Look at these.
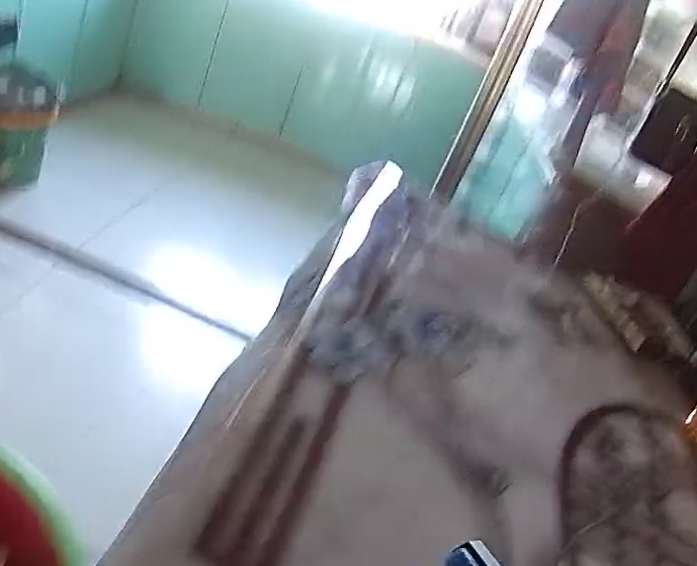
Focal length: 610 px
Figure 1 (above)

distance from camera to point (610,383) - 60cm
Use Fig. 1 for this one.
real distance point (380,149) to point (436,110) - 32cm
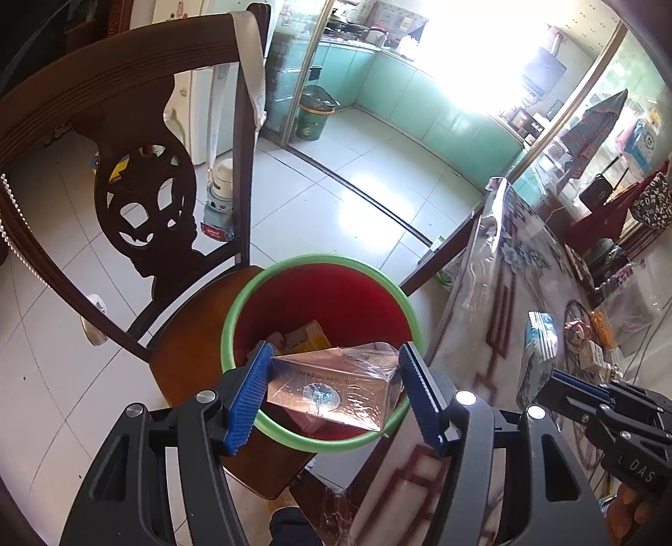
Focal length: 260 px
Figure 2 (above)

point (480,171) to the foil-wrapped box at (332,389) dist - 276cm
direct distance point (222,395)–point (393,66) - 284cm
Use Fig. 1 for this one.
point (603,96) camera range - 108cm
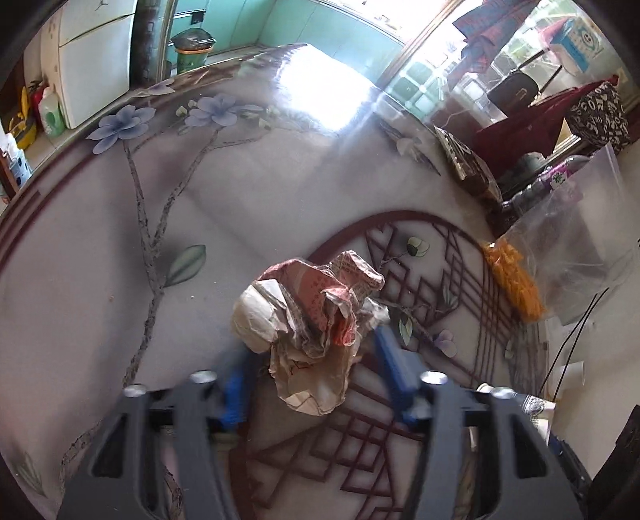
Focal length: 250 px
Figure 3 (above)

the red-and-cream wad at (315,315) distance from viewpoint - 10cm
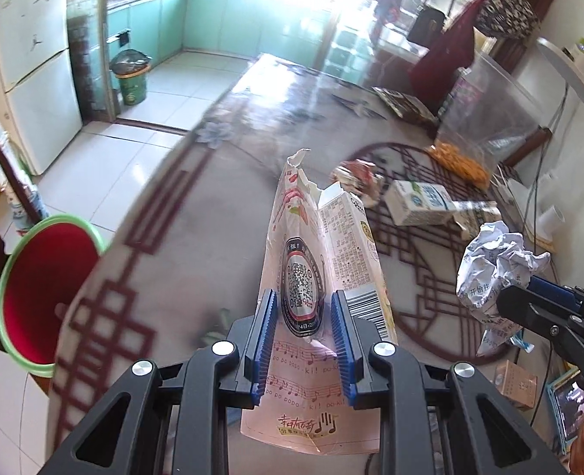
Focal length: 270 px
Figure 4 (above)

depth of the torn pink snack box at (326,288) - 12cm
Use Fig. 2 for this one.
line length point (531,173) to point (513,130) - 139cm
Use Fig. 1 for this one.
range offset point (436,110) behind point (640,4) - 160cm
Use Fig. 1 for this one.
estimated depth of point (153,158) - 224cm
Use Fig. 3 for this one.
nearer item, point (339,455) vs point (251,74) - point (339,455)
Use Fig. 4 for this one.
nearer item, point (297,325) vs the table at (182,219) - point (297,325)
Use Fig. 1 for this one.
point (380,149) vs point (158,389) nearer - point (158,389)
